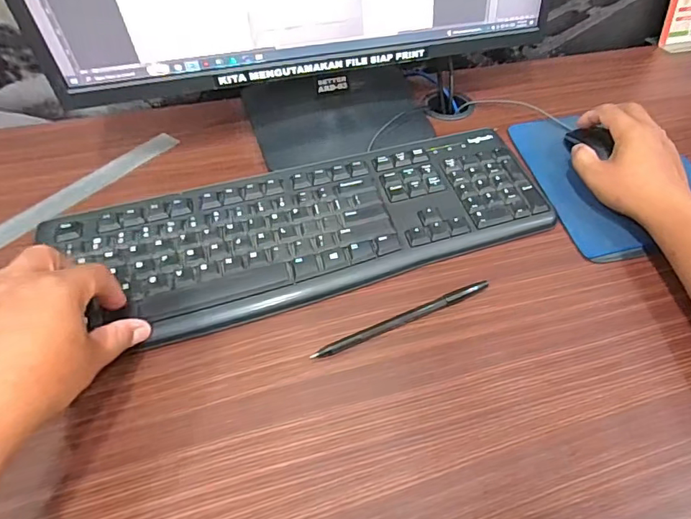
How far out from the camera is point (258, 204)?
465 millimetres

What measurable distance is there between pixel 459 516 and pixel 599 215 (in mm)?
298

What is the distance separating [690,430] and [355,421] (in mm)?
232

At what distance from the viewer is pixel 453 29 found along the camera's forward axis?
50.5 centimetres

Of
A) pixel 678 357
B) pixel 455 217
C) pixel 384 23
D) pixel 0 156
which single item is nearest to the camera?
pixel 678 357

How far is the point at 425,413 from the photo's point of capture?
344 millimetres

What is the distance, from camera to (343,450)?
338 millimetres

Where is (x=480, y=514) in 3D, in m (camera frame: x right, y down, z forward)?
(0.084, 0.154, 0.301)

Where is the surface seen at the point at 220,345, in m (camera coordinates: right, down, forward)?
(-0.088, 0.063, 0.398)

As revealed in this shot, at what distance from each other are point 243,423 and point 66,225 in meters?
0.24

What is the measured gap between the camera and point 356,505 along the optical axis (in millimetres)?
316

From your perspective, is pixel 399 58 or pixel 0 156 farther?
pixel 0 156

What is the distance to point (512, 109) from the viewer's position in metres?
0.56

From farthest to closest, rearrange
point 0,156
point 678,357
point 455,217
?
point 0,156, point 455,217, point 678,357

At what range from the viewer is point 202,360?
15.47 inches

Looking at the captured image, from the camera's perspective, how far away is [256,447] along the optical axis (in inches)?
13.68

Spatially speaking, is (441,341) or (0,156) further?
(0,156)

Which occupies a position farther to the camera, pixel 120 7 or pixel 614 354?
pixel 120 7

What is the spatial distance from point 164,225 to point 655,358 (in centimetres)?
41.7

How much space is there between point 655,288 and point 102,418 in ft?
1.42

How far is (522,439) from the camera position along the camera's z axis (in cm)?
32.4

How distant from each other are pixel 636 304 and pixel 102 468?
1.322 feet

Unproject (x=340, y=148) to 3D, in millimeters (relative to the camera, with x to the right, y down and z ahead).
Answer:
(-2, -121, 529)
